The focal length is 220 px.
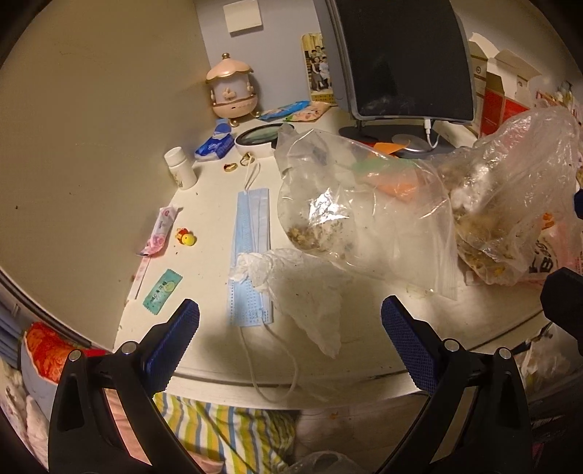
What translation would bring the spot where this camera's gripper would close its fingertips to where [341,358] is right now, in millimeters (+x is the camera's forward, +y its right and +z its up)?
(7, 37, -51)

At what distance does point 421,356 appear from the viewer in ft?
0.21

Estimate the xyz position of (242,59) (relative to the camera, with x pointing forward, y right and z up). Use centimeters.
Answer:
(42.6, -11.9, 44.4)

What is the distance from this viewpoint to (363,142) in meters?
0.31

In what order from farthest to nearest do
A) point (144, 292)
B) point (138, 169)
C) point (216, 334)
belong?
point (138, 169) → point (144, 292) → point (216, 334)

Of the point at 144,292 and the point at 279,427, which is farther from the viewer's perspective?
the point at 279,427

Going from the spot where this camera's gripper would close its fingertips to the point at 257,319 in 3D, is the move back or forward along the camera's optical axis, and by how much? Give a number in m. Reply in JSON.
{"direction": "forward", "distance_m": 0.034}

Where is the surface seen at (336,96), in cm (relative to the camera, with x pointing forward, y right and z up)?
(24.0, 5.9, 17.7)

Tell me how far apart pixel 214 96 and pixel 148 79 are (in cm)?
23.2

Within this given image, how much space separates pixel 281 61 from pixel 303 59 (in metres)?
0.06

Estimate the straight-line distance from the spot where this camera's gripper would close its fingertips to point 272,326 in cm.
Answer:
4.8

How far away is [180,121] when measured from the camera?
12.89 inches

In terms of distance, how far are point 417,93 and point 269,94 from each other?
15.99 inches

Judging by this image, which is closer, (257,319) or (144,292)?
(257,319)

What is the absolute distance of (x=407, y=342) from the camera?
0.250ft

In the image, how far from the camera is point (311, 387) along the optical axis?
12.8 centimetres

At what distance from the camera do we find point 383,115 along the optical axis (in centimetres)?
23.5

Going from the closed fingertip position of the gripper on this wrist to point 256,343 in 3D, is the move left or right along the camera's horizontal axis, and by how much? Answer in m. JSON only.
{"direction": "left", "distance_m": 0.025}

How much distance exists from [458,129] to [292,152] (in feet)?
1.52

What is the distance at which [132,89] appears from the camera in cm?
19.1

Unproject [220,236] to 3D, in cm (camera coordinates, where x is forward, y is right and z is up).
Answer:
(23.4, -7.5, 0.0)

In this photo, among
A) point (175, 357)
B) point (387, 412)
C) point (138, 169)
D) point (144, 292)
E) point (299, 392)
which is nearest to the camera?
point (175, 357)

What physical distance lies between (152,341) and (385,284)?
16.7cm

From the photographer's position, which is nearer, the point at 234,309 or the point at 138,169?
the point at 234,309

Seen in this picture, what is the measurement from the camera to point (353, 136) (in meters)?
0.34

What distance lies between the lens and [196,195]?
0.30 m

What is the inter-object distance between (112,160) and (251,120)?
384mm
